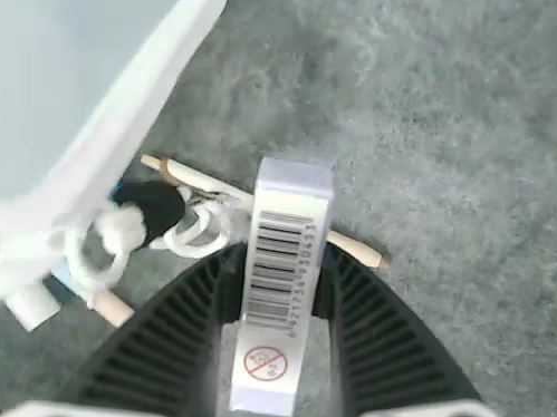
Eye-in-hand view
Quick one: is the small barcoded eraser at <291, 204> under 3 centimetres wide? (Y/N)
Y.

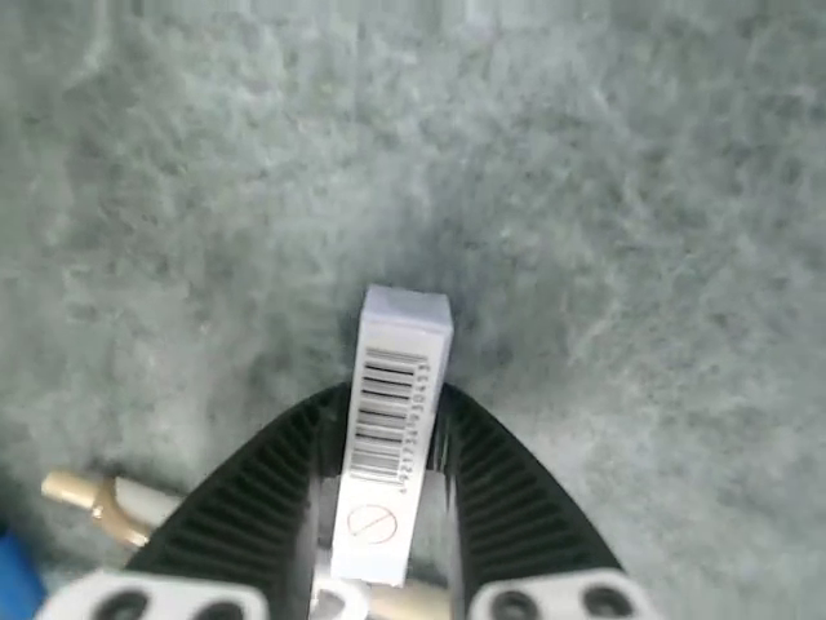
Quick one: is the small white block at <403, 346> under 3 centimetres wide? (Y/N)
Y.

